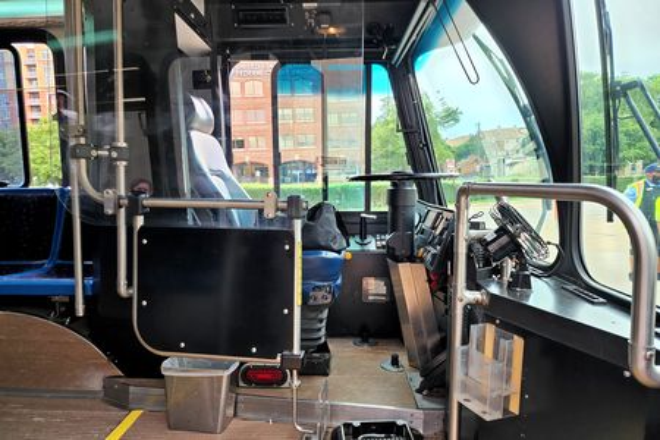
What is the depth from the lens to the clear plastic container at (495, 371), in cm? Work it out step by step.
Edges: (492, 323), (486, 420)
Physical size across the view ≈ 32.9 cm
Apparent size = √((492 − 486)² + (420 − 323)²) = 97 px
Focal length ≈ 430 px
Distance from the camera = focal length × physical size / apparent size = 430 × 32.9 / 97 = 145.8 cm
